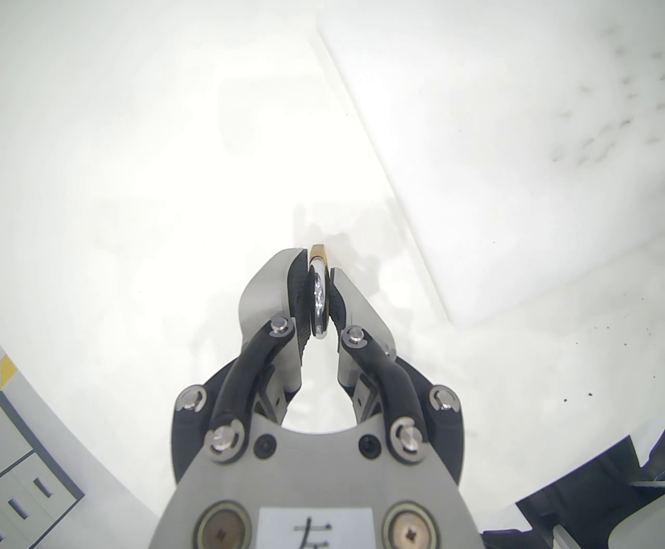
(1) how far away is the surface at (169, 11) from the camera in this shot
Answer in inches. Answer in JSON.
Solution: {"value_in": 5.3}
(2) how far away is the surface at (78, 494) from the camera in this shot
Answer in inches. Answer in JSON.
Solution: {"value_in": 47.8}
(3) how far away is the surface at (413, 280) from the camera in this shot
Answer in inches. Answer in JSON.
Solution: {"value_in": 6.3}
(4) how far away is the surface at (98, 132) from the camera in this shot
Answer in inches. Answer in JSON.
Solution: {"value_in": 6.0}
